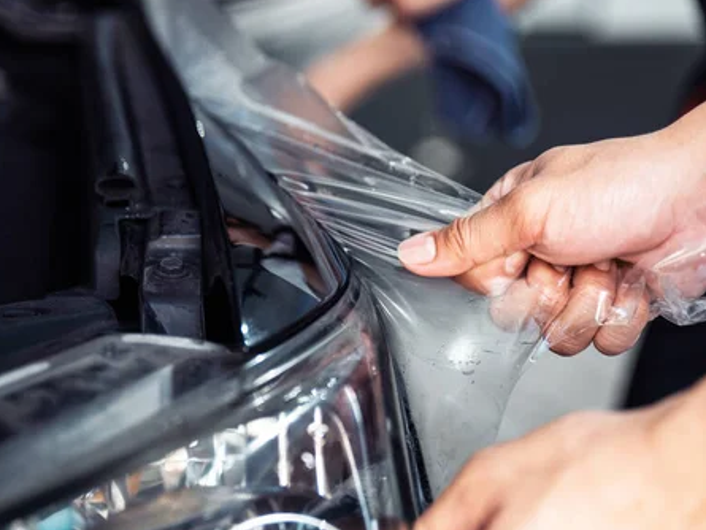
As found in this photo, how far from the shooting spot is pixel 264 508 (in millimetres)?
428

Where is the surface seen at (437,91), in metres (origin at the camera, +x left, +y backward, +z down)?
(-0.09, -1.04, -0.19)

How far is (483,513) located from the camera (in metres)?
0.44

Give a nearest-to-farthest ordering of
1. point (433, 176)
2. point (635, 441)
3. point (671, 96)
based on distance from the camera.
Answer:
point (635, 441) < point (433, 176) < point (671, 96)

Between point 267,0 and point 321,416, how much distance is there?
797 mm

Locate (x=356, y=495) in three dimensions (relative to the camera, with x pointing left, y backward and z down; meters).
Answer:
(0.00, -0.45, 0.11)

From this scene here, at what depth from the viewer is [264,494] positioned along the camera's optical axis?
0.43 m

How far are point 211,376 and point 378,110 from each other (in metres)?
0.72

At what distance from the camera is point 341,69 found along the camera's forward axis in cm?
105

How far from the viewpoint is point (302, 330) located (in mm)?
445

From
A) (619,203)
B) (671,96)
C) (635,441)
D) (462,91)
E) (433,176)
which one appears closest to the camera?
(635,441)

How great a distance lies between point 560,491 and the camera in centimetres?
42

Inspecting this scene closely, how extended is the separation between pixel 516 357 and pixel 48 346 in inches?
10.3

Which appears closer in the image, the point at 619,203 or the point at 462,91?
the point at 619,203

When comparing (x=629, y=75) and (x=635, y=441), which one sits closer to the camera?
(x=635, y=441)

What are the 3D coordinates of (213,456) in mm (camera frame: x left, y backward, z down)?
(62, -414, 85)

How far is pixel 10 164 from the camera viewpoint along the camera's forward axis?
0.79 meters

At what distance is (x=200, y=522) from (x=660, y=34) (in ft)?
7.41

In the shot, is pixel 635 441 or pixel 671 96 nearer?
pixel 635 441

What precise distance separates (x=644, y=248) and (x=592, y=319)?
54mm

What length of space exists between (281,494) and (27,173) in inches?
18.2

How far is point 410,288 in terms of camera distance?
1.84 ft

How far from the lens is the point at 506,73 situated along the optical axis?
3.17 feet
